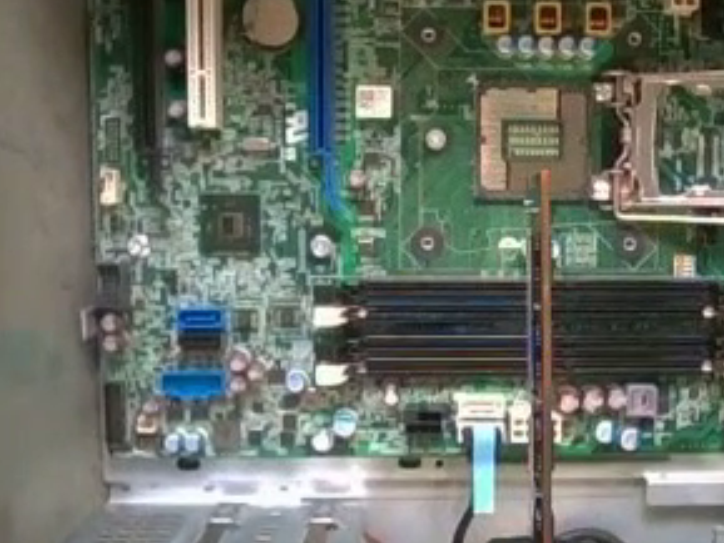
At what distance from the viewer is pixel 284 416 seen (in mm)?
376

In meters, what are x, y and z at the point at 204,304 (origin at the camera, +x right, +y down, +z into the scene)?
(-0.058, 0.012, 0.375)

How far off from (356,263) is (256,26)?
0.301 feet

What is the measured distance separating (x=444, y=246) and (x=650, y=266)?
7.8 centimetres

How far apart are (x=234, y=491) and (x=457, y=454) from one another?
88 mm

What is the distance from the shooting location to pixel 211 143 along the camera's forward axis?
0.37m

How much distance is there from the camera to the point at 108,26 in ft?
1.21

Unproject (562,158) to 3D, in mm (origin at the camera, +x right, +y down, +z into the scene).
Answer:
(74, -41, 360)

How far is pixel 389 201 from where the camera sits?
368 mm

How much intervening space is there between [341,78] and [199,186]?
2.57 inches

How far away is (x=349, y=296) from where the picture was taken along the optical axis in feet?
1.18

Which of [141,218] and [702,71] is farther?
[141,218]

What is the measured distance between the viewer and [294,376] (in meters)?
0.37

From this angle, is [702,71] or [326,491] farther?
[326,491]

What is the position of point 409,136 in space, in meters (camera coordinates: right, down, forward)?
(0.018, -0.049, 0.365)

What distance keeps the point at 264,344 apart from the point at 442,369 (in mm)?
67

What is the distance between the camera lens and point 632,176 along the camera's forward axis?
0.35 m

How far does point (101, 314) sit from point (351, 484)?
0.374 ft

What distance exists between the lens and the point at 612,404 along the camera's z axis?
14.04 inches

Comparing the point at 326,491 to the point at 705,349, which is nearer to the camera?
the point at 705,349

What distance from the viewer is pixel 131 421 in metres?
0.38
